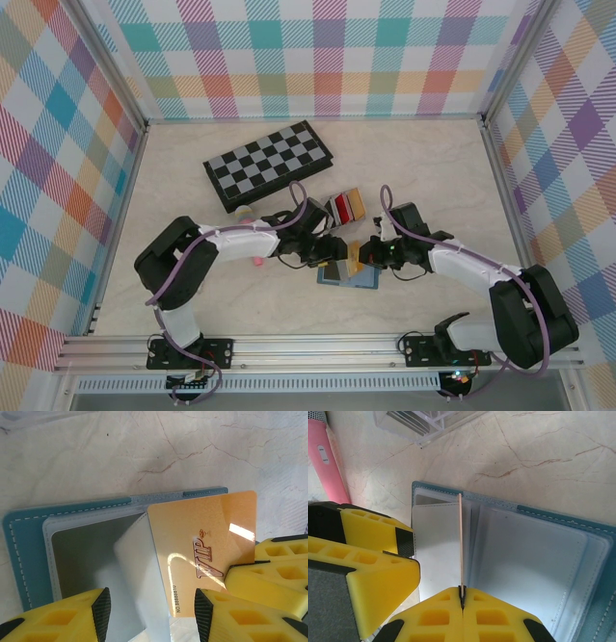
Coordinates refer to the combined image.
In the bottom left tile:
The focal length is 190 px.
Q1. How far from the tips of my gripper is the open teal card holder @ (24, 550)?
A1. around 6.2 cm

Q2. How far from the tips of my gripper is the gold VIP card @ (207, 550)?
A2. around 4.0 cm

